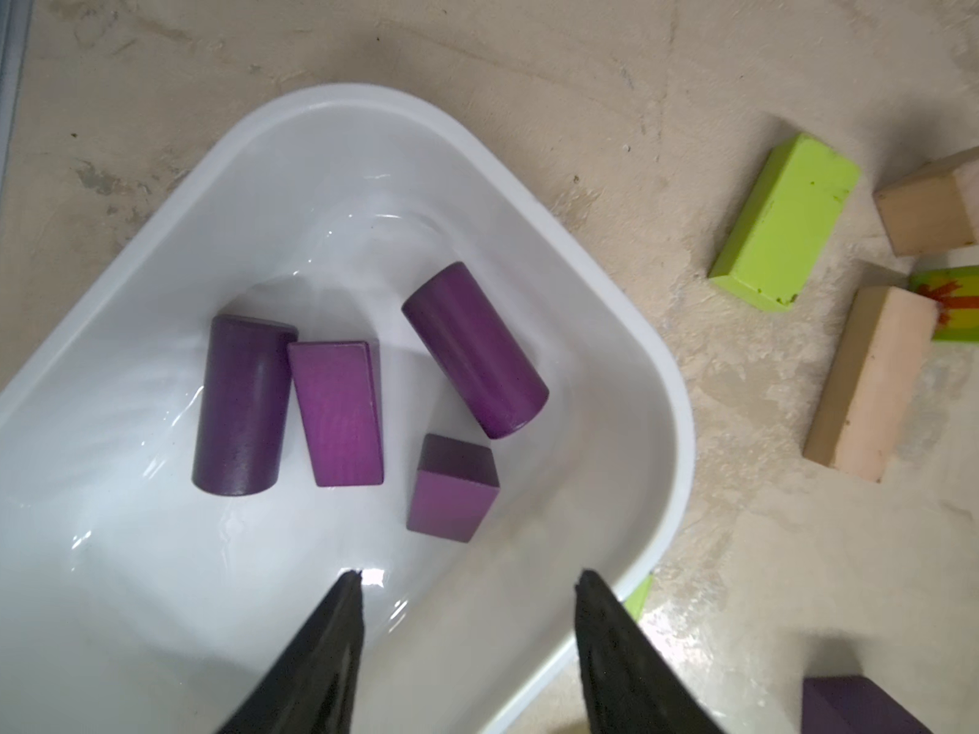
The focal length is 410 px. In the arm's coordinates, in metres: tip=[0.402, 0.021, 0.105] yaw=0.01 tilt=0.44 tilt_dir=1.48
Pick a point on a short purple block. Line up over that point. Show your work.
Short purple block: pixel (453, 489)
Going straight down, the gripper lands at: (465, 500)
Error right in the image: about -0.005 m
Error up in the image: about 0.004 m
Image right, in the arm's axes = (cos(yaw), sin(yaw)) = (cos(0.01), sin(0.01)) = (1.000, 0.010)
Image up, in the arm's axes = (-sin(yaw), cos(yaw)) = (-0.010, 1.000)
Move = error right * image right + error up * image up = -0.005 * (1.000, 0.010) + 0.004 * (-0.010, 1.000) = (-0.005, 0.004) m
Target = tip + move = (0.402, 0.021) + (-0.005, 0.004) = (0.397, 0.025) m
Distance to move = sqrt((-0.005)^2 + 0.004^2) = 0.006 m
Lined up before the move (within 0.02 m)? 0.006 < 0.02, so yes
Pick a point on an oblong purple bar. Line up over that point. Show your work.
Oblong purple bar: pixel (338, 413)
Going straight down, the gripper lands at: (465, 500)
Error right in the image: about -0.049 m
Error up in the image: about 0.028 m
Image right, in the arm's axes = (cos(yaw), sin(yaw)) = (cos(0.01), sin(0.01)) = (1.000, 0.010)
Image up, in the arm's axes = (-sin(yaw), cos(yaw)) = (-0.010, 1.000)
Move = error right * image right + error up * image up = -0.049 * (1.000, 0.010) + 0.028 * (-0.010, 1.000) = (-0.049, 0.028) m
Target = tip + move = (0.402, 0.021) + (-0.049, 0.028) = (0.353, 0.049) m
Distance to move = sqrt((-0.049)^2 + 0.028^2) = 0.056 m
Lined up before the move (within 0.02 m)? 0.056 >= 0.02, so no
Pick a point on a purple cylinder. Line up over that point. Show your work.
Purple cylinder: pixel (242, 406)
Going straight down, the gripper lands at: (465, 500)
Error right in the image: about -0.079 m
Error up in the image: about 0.033 m
Image right, in the arm's axes = (cos(yaw), sin(yaw)) = (cos(0.01), sin(0.01)) = (1.000, 0.010)
Image up, in the arm's axes = (-sin(yaw), cos(yaw)) = (-0.010, 1.000)
Move = error right * image right + error up * image up = -0.079 * (1.000, 0.010) + 0.033 * (-0.010, 1.000) = (-0.079, 0.032) m
Target = tip + move = (0.402, 0.021) + (-0.079, 0.032) = (0.323, 0.053) m
Distance to move = sqrt((-0.079)^2 + 0.032^2) = 0.085 m
Lined up before the move (within 0.02 m)? 0.085 >= 0.02, so no
